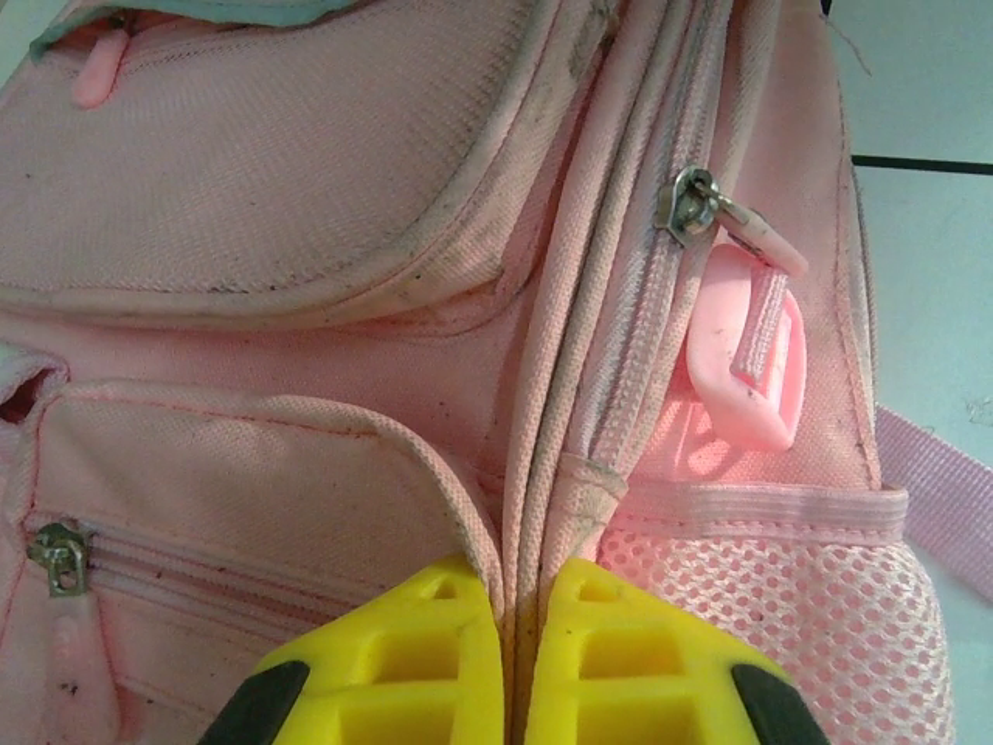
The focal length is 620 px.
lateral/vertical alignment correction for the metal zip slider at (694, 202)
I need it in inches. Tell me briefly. 1.2 inches to the right and 2.1 inches up.
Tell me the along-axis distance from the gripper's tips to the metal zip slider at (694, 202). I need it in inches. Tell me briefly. 1.3 inches more.
